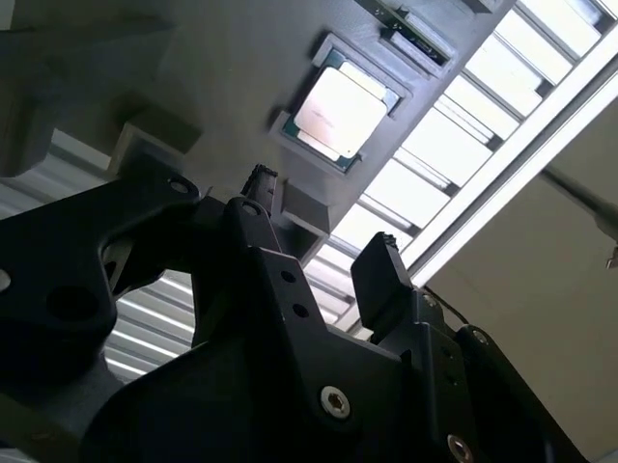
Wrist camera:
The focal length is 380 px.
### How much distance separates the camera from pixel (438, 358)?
8.8cm

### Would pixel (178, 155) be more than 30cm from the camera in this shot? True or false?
false

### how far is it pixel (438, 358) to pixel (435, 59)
15.8cm

